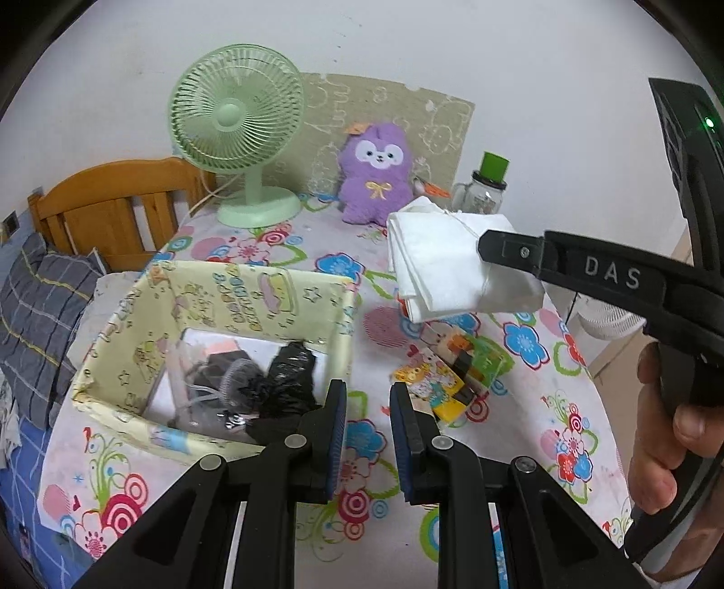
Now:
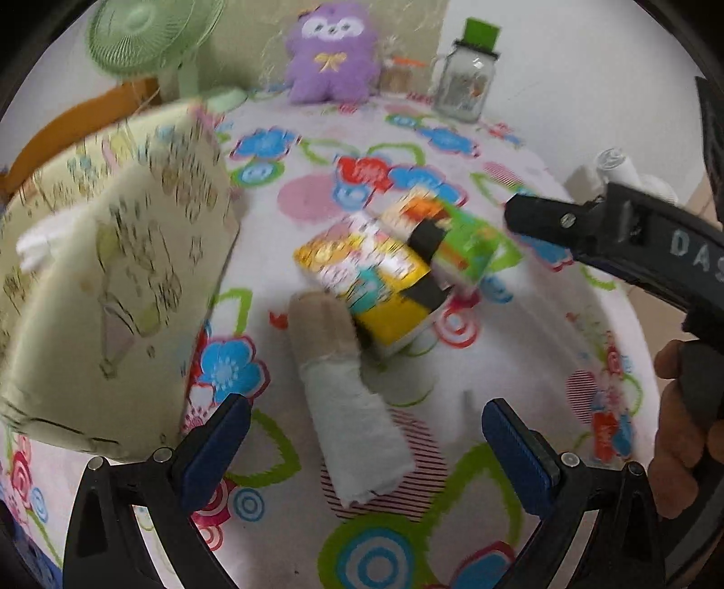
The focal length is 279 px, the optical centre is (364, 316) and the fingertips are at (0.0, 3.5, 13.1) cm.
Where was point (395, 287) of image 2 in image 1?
[449, 393]
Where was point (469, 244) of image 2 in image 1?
[484, 364]
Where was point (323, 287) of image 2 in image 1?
[414, 394]
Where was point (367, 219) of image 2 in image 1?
[430, 353]
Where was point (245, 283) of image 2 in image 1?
[362, 388]
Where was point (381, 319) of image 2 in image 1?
[444, 410]
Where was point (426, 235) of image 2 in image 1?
[462, 362]
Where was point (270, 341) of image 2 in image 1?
[383, 421]
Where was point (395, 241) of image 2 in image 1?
[446, 367]
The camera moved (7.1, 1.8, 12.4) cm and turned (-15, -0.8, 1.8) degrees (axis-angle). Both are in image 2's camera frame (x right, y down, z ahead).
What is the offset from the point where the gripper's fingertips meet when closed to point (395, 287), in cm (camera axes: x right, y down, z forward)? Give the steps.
Match in image 1: (449, 393)
Lens distortion: too large to triangulate
Estimated depth ≈ 13.2 cm
Right of the camera = (x - centre x) · depth / focal length = (395 - 364) · 13.2 / 279 = 1.5 cm
Down from the camera = (y - centre y) · depth / focal length = (287 - 316) · 13.2 / 279 = -1.4 cm
From the fingertips = (right, down, depth) - fingertips = (1.5, -1.4, 13.2) - (0.0, 3.5, 13.1) = (1.5, -4.9, 0.1) cm
Is that point where the fingertips would close? no
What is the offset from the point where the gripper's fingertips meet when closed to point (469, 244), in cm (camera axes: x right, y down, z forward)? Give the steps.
Match in image 1: (484, 364)
Lens distortion: too large to triangulate
Estimated depth ≈ 15.2 cm
Right of the camera ≈ 6.1 cm
Down from the camera ≈ -4.2 cm
From the fingertips = (right, down, depth) - fingertips = (6.1, -4.2, 15.2) - (0.0, 3.5, 13.1) = (6.1, -7.7, 2.1) cm
Is that point where the fingertips would close? no
